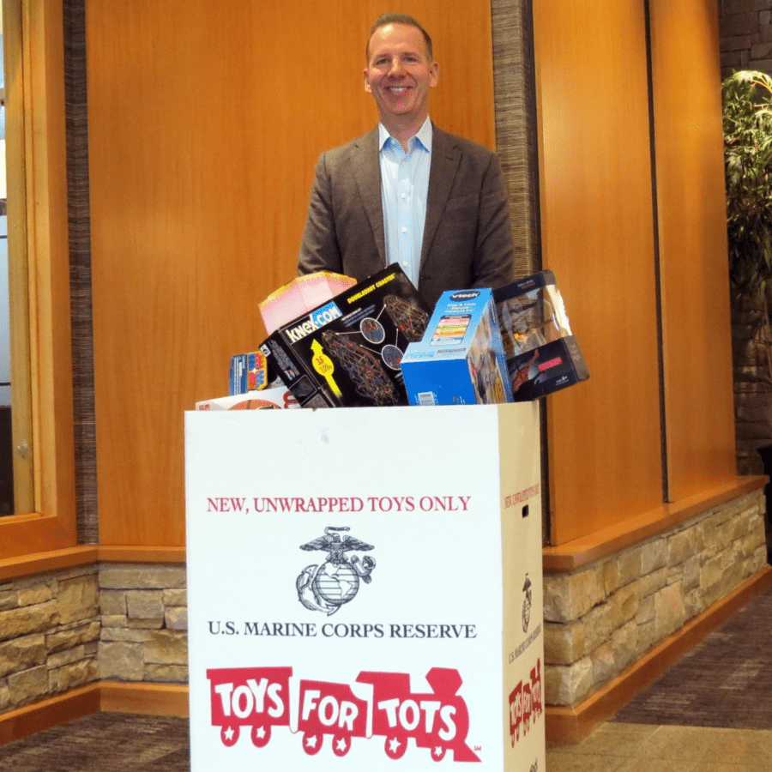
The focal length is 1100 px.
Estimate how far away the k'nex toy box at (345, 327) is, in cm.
161.5
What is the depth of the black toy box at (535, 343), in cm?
174.1
